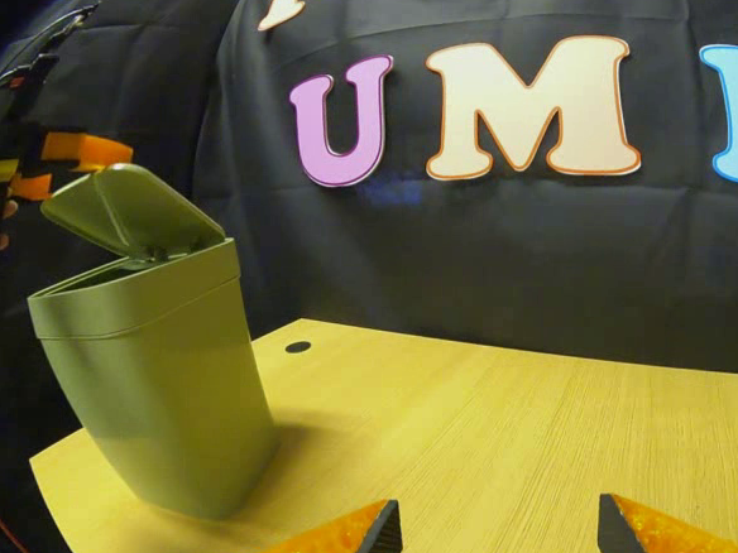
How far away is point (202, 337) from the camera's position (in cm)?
37.2

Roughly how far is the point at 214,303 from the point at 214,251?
0.056 metres

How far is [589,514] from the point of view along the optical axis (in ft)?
0.897

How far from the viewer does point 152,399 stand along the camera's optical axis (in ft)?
1.016

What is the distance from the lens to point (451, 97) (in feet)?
2.233

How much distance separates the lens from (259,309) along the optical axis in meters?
1.124

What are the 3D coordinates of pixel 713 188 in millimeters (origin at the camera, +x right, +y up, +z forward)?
(470, 178, 441)

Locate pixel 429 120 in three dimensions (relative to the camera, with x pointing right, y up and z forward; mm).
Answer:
(88, 328, 715)

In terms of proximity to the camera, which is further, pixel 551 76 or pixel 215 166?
pixel 215 166

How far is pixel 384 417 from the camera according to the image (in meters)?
0.520

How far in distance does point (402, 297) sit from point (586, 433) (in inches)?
19.24

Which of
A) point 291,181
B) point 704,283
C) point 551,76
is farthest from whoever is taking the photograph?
point 291,181

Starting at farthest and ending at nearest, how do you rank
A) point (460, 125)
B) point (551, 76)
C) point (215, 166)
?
point (215, 166) → point (460, 125) → point (551, 76)

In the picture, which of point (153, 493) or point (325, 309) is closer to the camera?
point (153, 493)

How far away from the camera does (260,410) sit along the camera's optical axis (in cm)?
46.1

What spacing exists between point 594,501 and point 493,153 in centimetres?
59.9

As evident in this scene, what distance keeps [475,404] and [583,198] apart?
38.9cm

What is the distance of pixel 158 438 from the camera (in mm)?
319

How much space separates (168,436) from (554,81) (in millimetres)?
736

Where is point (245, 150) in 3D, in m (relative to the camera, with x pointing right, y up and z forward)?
(-0.344, 0.384, 1.035)

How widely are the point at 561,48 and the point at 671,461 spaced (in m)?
0.711

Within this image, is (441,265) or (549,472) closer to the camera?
(549,472)

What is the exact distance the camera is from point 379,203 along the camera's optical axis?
81.2cm
